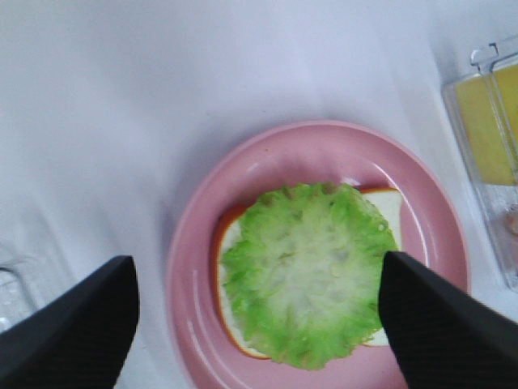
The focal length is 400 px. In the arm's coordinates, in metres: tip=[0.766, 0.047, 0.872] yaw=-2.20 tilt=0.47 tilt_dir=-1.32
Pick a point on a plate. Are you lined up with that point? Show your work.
Plate: pixel (306, 151)
Spot straight below the gripper: (189, 227)
Error right in the picture ≈ 0.079 m
Error up in the picture ≈ 0.048 m
Picture right, in the arm's axes = (cos(yaw), sin(yaw)) = (cos(-2.20), sin(-2.20)) = (-0.589, -0.808)
Picture up, in the arm's axes = (-sin(yaw), cos(yaw)) = (0.808, -0.589)
Move = error right · picture right + error up · picture up = 0.079 · (-0.589, -0.808) + 0.048 · (0.808, -0.589) = (-0.008, -0.092) m
Target = tip + move = (0.766, 0.047) + (-0.008, -0.092) = (0.758, -0.045) m
Distance to move = √((-0.008)² + (-0.092)²) = 0.092 m
Lined up (within 0.02 m)? 0.092 ≥ 0.02, so no
